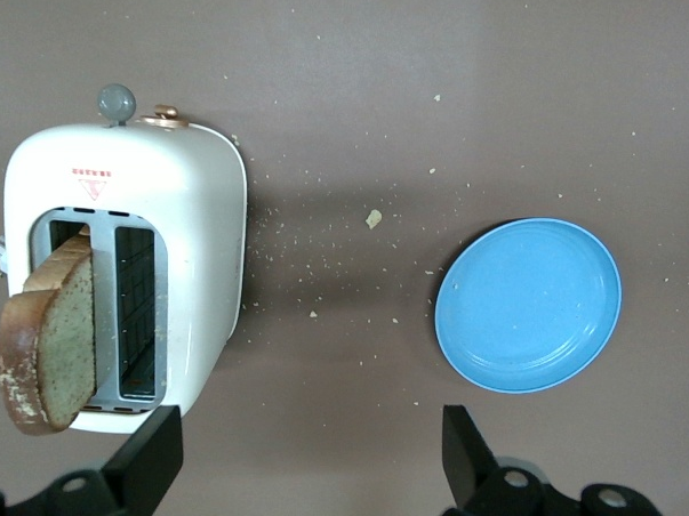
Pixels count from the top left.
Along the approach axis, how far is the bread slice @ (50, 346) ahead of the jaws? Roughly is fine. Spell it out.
eighty-six millimetres

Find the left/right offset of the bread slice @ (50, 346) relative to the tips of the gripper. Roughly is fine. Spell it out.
left by one hundred fifty-six millimetres

